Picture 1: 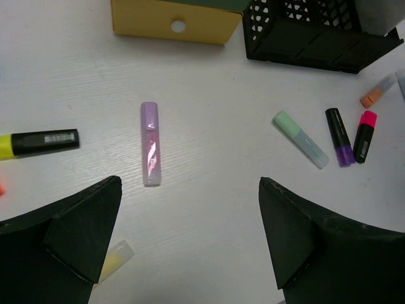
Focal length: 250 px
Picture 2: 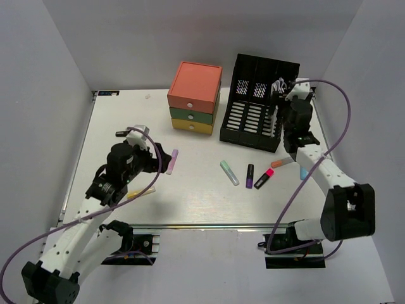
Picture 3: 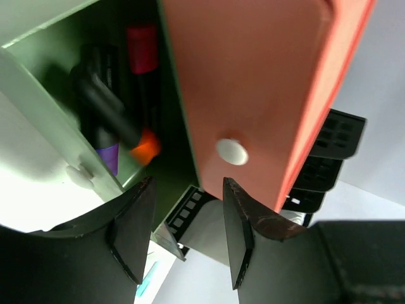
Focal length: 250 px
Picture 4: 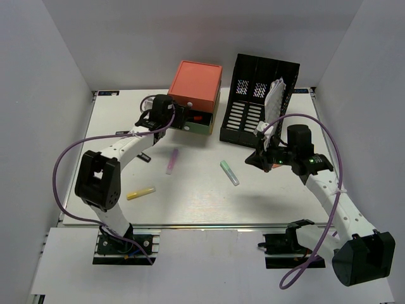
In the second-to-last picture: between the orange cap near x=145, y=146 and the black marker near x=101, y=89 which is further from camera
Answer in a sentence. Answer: Between the orange cap near x=145, y=146 and the black marker near x=101, y=89, the more distant from the lens is the orange cap.
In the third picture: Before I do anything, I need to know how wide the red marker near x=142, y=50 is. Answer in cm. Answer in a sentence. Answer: The true width of the red marker near x=142, y=50 is 2.0 centimetres.
